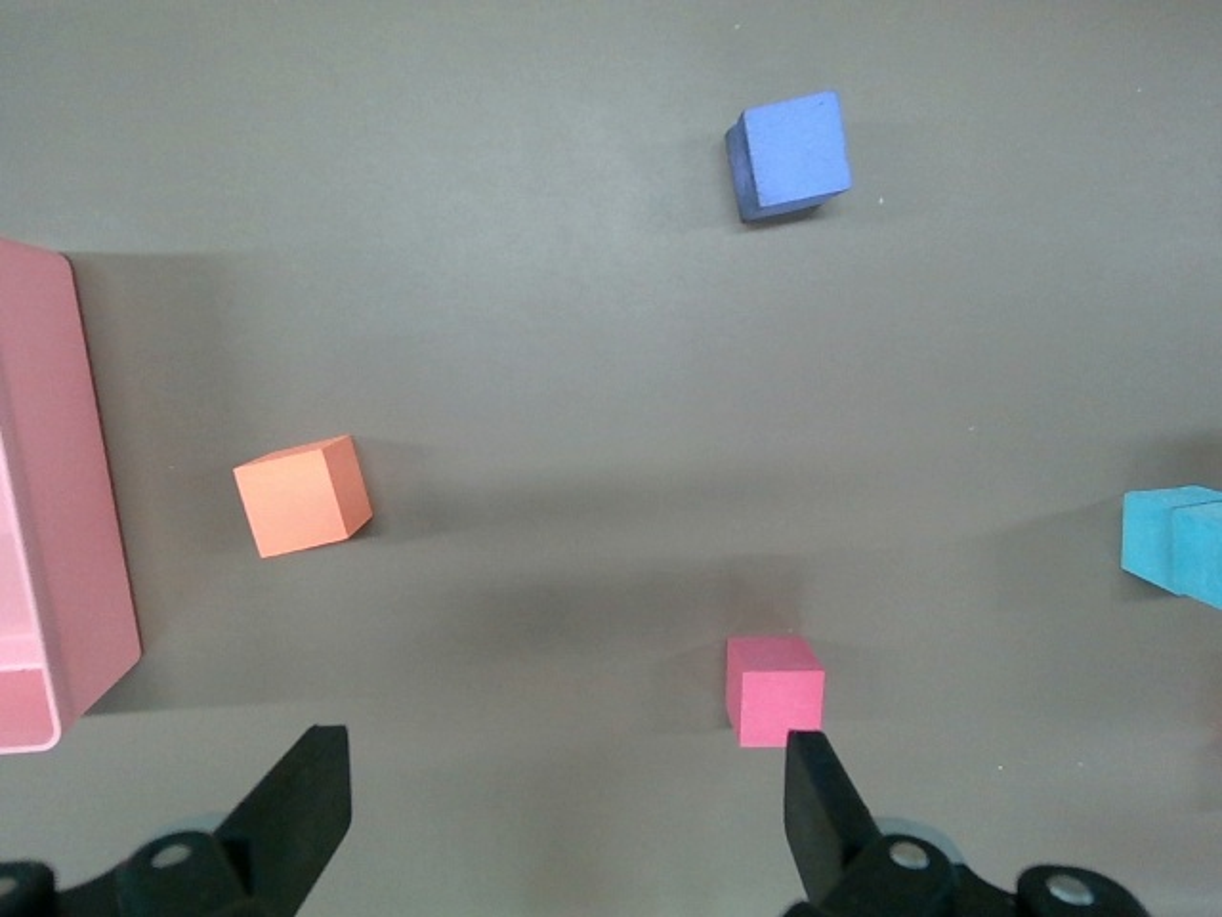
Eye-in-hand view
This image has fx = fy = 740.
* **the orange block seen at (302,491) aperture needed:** 7.9 centimeters
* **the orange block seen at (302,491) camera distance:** 47.8 centimeters
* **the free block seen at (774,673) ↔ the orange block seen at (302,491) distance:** 34.1 centimeters
